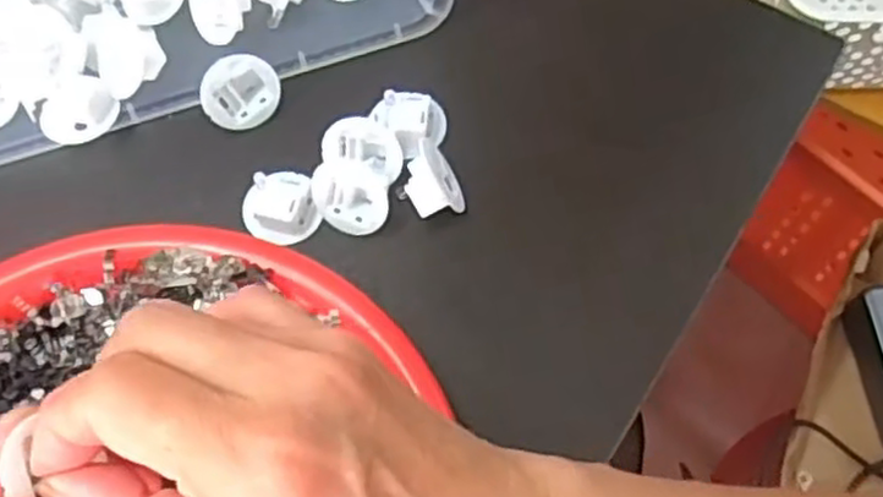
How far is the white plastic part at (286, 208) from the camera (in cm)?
34.3
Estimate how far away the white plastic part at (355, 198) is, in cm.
34.0
